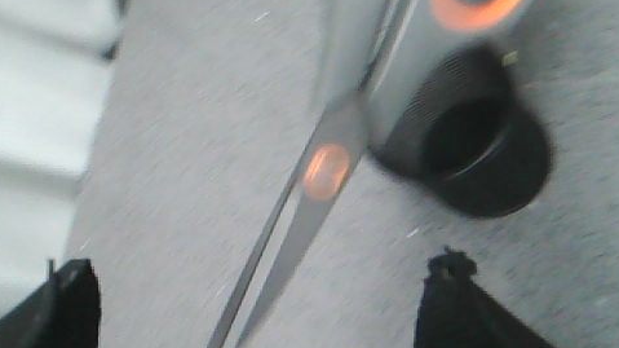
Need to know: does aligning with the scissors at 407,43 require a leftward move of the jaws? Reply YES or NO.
NO.

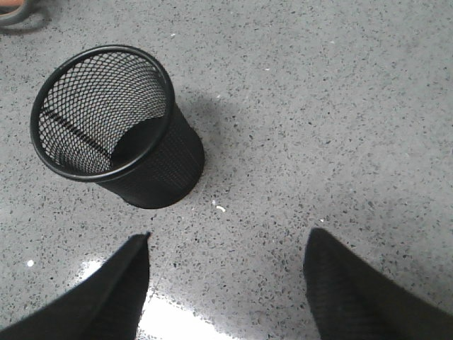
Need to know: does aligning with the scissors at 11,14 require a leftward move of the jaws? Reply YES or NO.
YES.

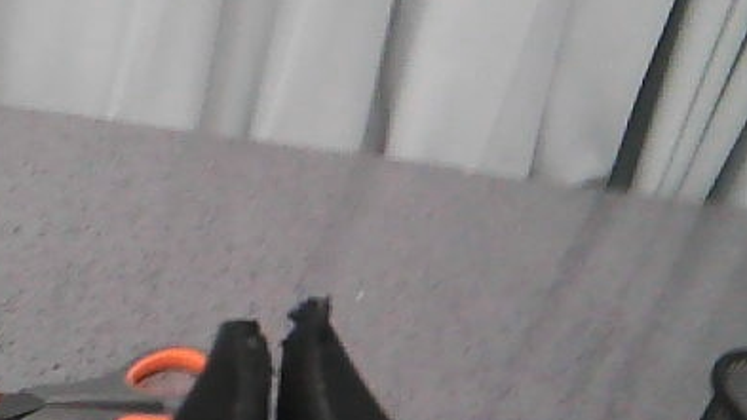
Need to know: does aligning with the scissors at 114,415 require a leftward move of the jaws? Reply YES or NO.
YES.

